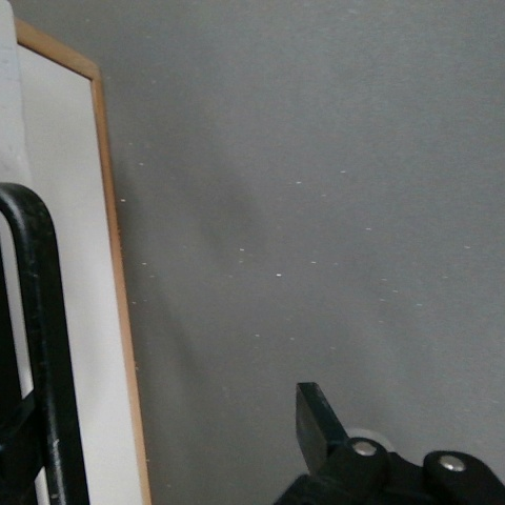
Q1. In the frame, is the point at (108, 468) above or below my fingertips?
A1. Below.

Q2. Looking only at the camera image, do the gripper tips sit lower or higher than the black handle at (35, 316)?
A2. Lower.

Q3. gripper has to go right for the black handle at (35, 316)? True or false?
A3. False.

